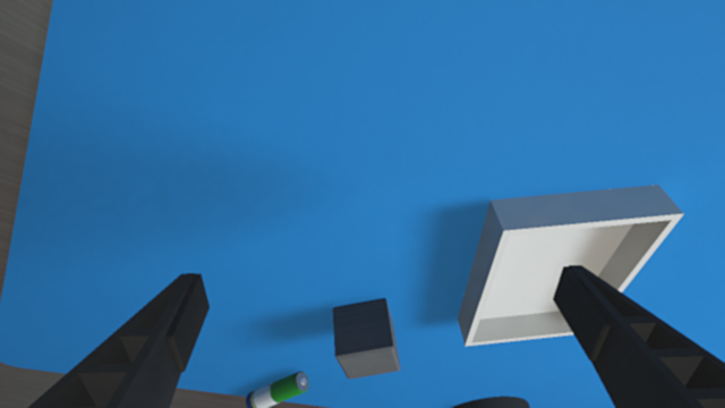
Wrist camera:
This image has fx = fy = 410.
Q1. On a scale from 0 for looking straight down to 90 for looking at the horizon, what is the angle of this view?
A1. 46 deg.

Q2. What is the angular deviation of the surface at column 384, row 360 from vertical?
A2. 90 deg.

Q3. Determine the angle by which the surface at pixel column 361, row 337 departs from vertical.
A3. 0 deg.

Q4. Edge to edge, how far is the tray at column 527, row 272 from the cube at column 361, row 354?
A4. 41 millimeters.

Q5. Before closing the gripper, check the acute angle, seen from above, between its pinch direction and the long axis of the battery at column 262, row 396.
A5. 38 deg.

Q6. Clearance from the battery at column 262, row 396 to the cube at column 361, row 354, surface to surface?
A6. 62 millimeters.

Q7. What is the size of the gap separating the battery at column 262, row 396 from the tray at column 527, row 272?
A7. 116 millimeters.

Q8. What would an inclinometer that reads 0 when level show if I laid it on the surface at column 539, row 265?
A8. 0 deg.

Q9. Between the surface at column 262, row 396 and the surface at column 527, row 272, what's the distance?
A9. 203 millimeters.

